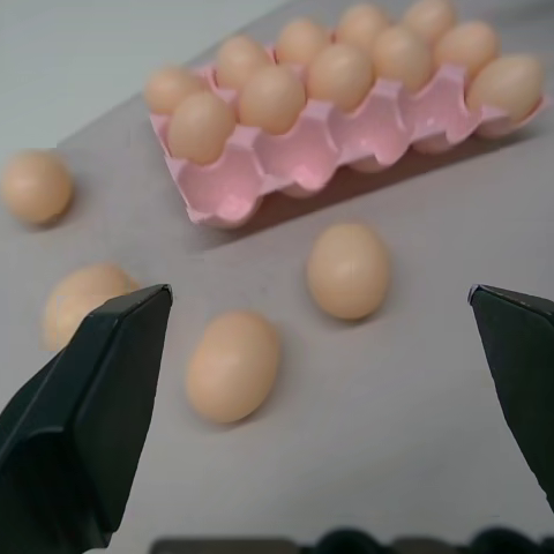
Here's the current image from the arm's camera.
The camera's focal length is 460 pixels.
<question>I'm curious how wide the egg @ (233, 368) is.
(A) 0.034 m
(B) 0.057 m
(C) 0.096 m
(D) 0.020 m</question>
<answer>A</answer>
